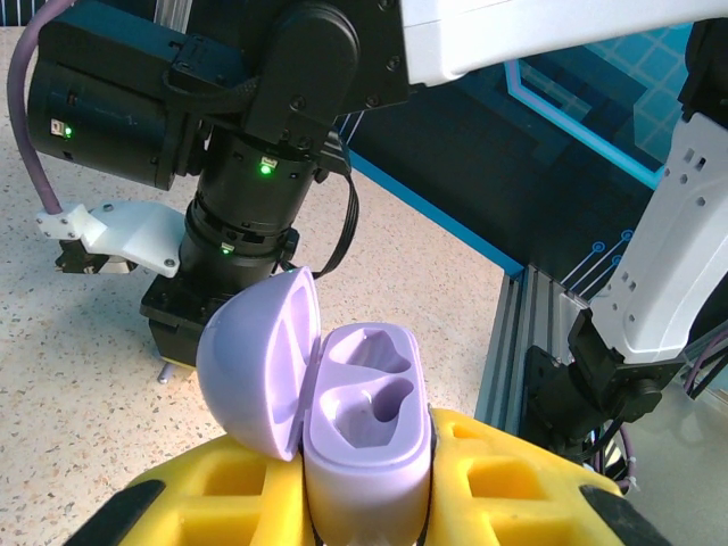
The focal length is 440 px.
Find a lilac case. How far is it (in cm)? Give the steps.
Position in the image: (347, 393)
Edges: (240, 294), (427, 504)
Span in pixels = √((427 - 240)² + (504 - 294)²) = 281 px
Physical span ≈ 4.5 cm
Depth = focal length × physical span / span in pixels = 440 × 4.5 / 281 = 7.0 cm
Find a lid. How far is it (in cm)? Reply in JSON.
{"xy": [258, 341], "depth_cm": 6.5}
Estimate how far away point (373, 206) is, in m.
0.637
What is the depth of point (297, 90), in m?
0.173
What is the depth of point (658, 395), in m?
0.381
